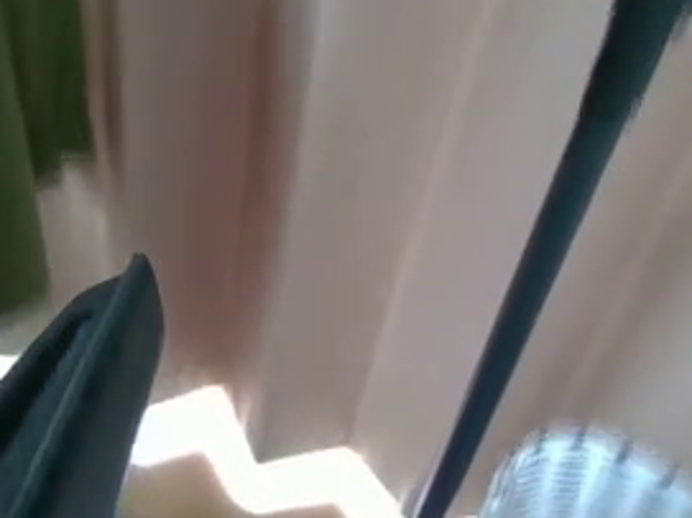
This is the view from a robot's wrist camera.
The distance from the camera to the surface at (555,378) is 81.4 centimetres.
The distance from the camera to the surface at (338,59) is 69.1 centimetres.
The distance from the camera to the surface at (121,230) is 89.1 centimetres.
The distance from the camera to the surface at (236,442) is 102.6 centimetres.
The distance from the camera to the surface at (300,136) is 74.0 centimetres.
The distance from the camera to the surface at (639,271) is 71.8 centimetres.
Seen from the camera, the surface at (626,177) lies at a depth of 67.2 centimetres.
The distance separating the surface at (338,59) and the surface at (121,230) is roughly 33.0 centimetres.
